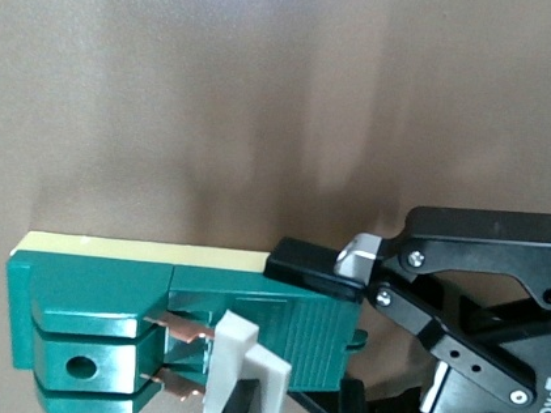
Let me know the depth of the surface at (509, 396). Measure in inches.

6.5 in

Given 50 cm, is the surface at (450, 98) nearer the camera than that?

yes

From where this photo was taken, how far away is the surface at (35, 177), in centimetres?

18.6 cm

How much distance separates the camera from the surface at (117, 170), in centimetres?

18.7 cm

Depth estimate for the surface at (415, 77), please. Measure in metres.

0.182 m

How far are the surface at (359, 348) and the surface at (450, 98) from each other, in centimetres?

10.1 cm

